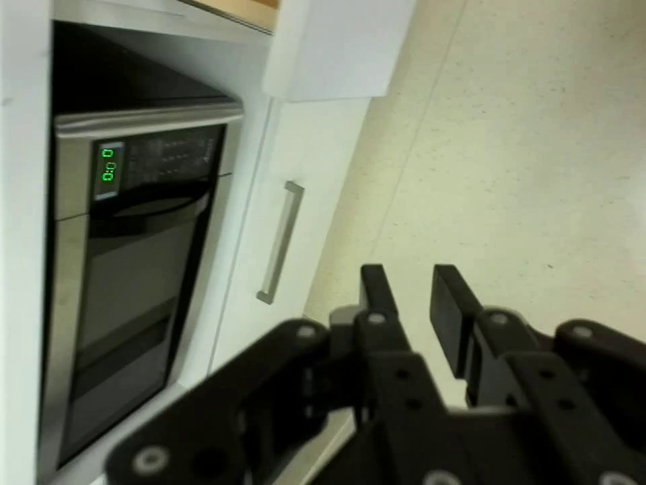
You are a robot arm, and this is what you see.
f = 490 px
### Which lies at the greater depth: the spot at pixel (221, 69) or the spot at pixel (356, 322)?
The spot at pixel (221, 69)

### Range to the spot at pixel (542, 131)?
~917 millimeters

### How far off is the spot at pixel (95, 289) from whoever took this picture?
~623 millimeters

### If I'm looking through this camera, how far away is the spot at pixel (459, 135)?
~982 millimeters

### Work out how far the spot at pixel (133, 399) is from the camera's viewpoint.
~847 millimeters

